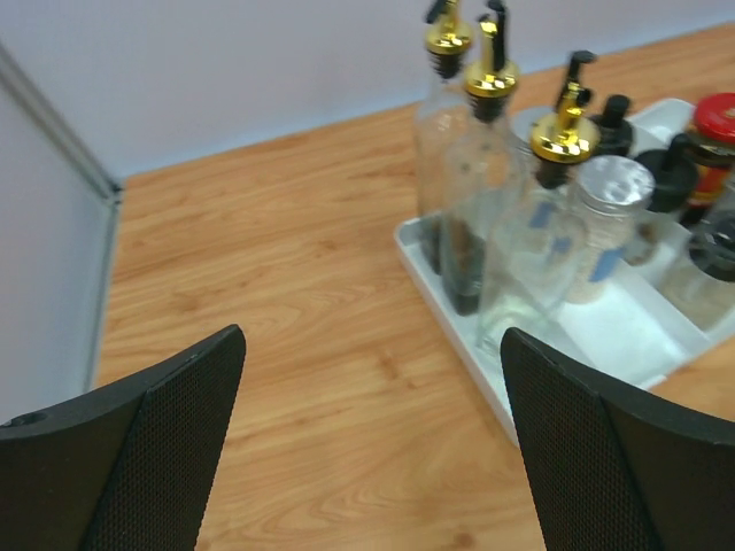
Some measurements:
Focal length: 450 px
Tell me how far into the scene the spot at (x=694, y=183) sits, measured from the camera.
The spot at (x=694, y=183) sits about 403 mm away.

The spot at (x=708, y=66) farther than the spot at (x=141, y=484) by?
Around 577 mm, I think.

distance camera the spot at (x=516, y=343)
About 135 mm from the camera.

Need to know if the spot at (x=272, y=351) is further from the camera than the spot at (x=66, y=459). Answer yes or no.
Yes.

